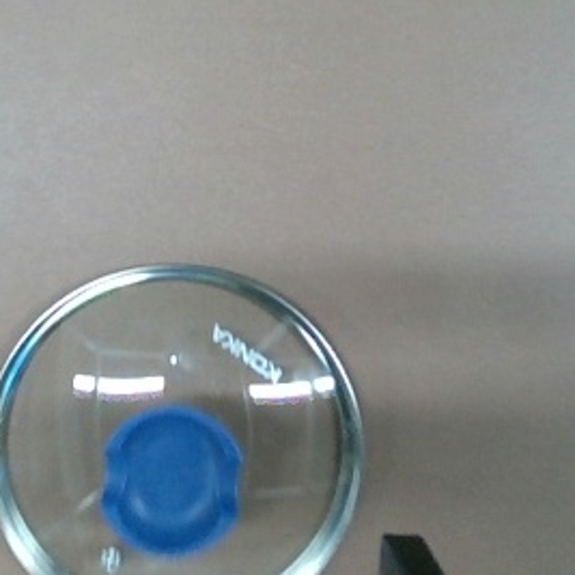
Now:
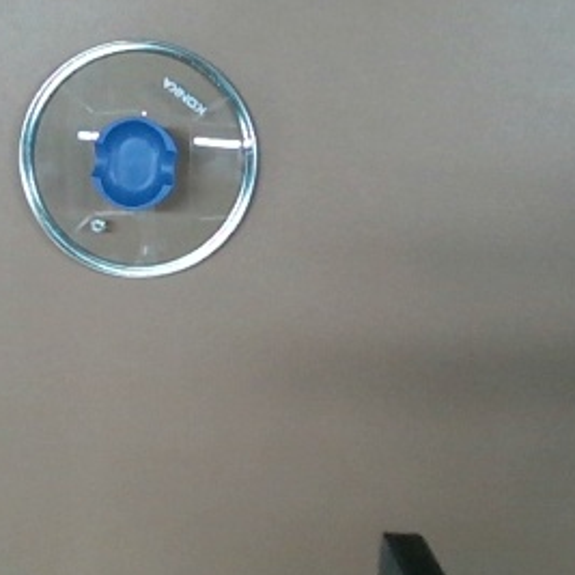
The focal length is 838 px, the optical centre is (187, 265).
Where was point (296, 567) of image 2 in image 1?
out of view
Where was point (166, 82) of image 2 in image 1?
[217, 333]
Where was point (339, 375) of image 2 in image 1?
out of view
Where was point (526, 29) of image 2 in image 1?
out of view
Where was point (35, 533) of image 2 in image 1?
out of view
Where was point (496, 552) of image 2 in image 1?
out of view
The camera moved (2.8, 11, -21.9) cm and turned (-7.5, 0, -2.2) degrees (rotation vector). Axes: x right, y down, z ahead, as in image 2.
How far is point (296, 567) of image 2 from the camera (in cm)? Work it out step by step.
Same point in image 1: out of view, so can't triangulate
Depth by eye ≈ 67.2 cm
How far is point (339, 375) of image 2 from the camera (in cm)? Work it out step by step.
Same point in image 1: out of view, so can't triangulate
Depth by eye ≈ 64.1 cm
